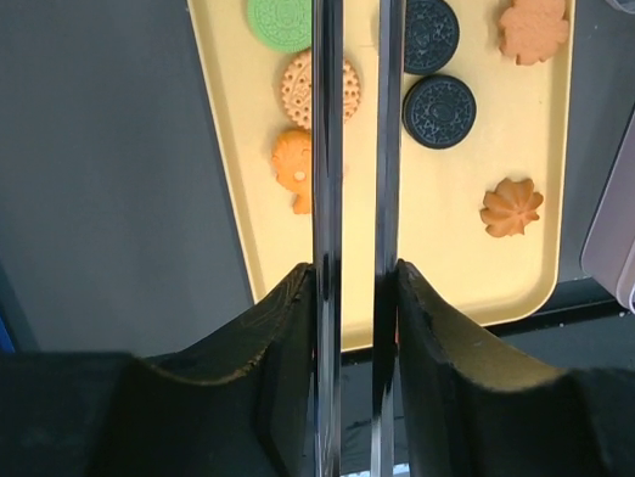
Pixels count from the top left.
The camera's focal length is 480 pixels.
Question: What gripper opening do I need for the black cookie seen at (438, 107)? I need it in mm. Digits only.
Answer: 44

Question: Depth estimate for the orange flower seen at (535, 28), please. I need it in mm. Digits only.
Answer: 280

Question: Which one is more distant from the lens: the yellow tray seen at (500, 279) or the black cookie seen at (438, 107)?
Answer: yellow tray

